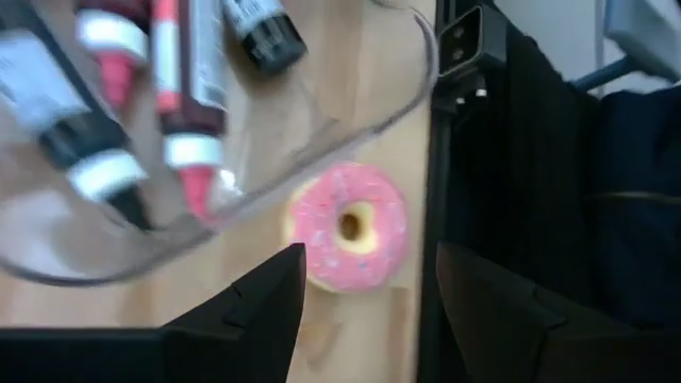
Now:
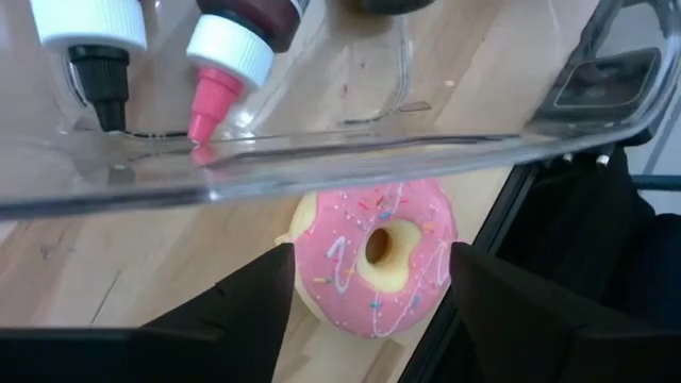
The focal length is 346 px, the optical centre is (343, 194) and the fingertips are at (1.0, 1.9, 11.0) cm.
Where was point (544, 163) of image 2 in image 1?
[450, 112]
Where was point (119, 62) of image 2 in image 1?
[133, 191]
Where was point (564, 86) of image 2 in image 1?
[437, 57]
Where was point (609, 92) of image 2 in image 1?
[464, 49]
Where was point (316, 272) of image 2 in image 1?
[311, 260]
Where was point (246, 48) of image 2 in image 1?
[199, 146]
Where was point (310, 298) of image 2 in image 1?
[317, 279]
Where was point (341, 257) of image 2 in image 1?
[324, 244]
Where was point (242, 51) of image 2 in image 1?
[197, 149]
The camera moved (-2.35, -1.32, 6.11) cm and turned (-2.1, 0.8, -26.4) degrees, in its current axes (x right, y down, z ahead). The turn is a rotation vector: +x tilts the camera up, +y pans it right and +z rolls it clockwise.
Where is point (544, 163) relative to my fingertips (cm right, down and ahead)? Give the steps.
In image 1: (450, 112)
Lens distortion: small
Corrected for the turn = (450, 112) rotated by (2.1, -0.8, 26.4) degrees = (474, 155)
Parallax in x = 474 − 544 = -70 px
Pixels from centre = 474 − 343 = 131 px
Depth = (focal length × move right − pixels from centre × move ahead) ÷ parallax = (346 × (-2.35) − 131 × 6.11) ÷ (-70) = (-813.1 − 800.41) ÷ (-70) = -1613.51 ÷ (-70) = 23.1 cm
Right of the camera = (x − centre x) × depth ÷ focal length = (544 − 343) × 23.1 ÷ 346 = 13.4 cm
Down from the camera = (y − centre y) × depth ÷ focal length = (163 − 194) × 23.1 ÷ 346 = -2.1 cm
Offset = (right, down, depth) − fingertips = (13.4, -2.1, 23.1) − (1.0, 1.9, 11.0) = (12.4, -4.0, 12.1) cm
If I closed now, would that point be between the fingertips? no
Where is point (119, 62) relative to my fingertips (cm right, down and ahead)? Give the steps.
In image 1: (133, 191)
Lens distortion: small
Corrected for the turn = (133, 191) rotated by (2.1, -0.8, 26.4) degrees = (152, 83)
Parallax in x = 152 − 119 = 33 px
Pixels from centre = 152 − 343 = -191 px
Depth = (focal length × move right − pixels from centre × move ahead) ÷ parallax = (346 × (-2.35) − (-191) × 6.11) ÷ 33 = (-813.1 − (-1167.01)) ÷ 33 = 353.91 ÷ 33 = 10.7 cm
Right of the camera = (x − centre x) × depth ÷ focal length = (119 − 343) × 10.7 ÷ 346 = -6.9 cm
Down from the camera = (y − centre y) × depth ÷ focal length = (62 − 194) × 10.7 ÷ 346 = -4.1 cm
Offset = (right, down, depth) − fingertips = (-6.9, -4.1, 10.7) − (1.0, 1.9, 11.0) = (-7.9, -6.0, -0.3) cm
If I closed now, would that point be between the fingertips? no
